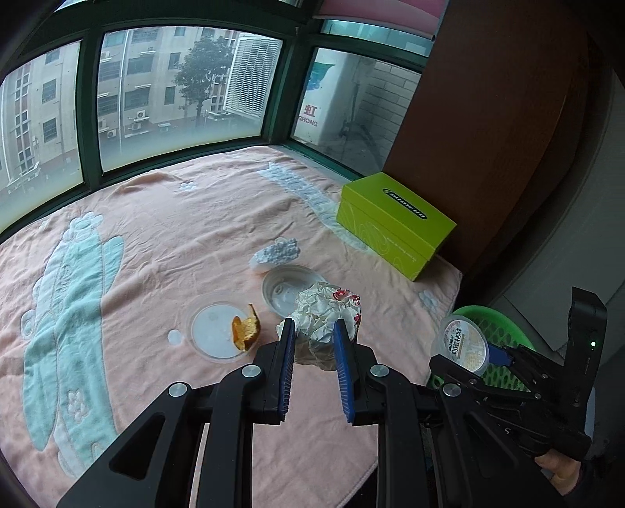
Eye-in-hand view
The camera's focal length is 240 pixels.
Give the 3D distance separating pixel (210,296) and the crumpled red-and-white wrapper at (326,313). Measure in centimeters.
21.2 centimetres.
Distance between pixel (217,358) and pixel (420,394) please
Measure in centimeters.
23.1 centimetres.
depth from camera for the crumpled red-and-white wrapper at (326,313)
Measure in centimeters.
13.9 centimetres.
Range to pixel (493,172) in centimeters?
34.7 centimetres.
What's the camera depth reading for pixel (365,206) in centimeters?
41.9 centimetres.
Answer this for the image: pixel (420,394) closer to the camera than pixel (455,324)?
Yes.
